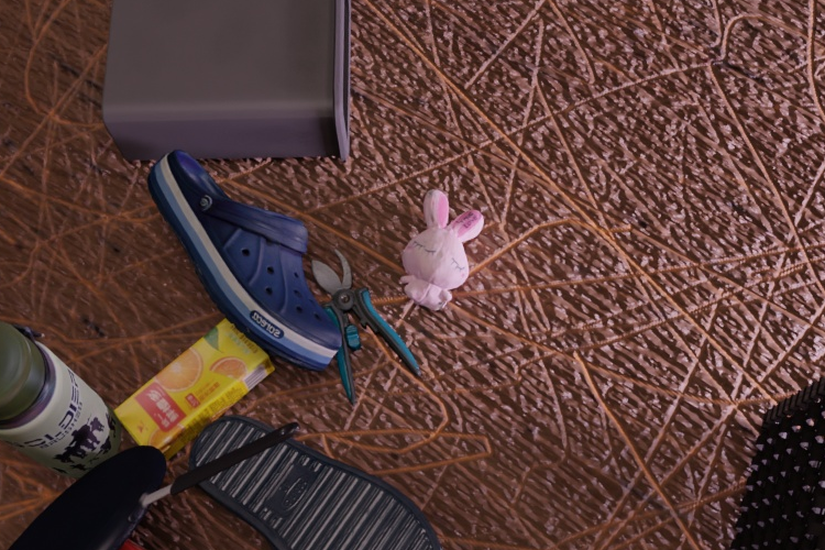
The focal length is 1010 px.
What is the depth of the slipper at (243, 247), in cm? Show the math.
Edges: (186, 153), (316, 370)
Physical size across the view ~ 22.5 cm
Apparent size = sqrt((316 - 186)**2 + (370 - 153)**2) = 253 px
Distance = focal length * physical size / apparent size = 1010 * 22.5 / 253 = 89.8 cm
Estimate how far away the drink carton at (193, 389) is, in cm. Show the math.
Edges: (134, 441), (251, 340)
Physical size across the view ~ 13.7 cm
Apparent size = sqrt((251 - 134)**2 + (441 - 340)**2) = 155 px
Distance = focal length * physical size / apparent size = 1010 * 13.7 / 155 = 89.3 cm
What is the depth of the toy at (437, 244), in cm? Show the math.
Edges: (473, 209), (432, 310)
Physical size across the view ~ 10.1 cm
Apparent size = sqrt((473 - 432)**2 + (310 - 209)**2) = 109 px
Distance = focal length * physical size / apparent size = 1010 * 10.1 / 109 = 93.6 cm
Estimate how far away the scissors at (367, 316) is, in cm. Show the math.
Edges: (313, 259), (417, 376)
Physical size across the view ~ 14.3 cm
Apparent size = sqrt((417 - 313)**2 + (376 - 259)**2) = 157 px
Distance = focal length * physical size / apparent size = 1010 * 14.3 / 157 = 92.0 cm
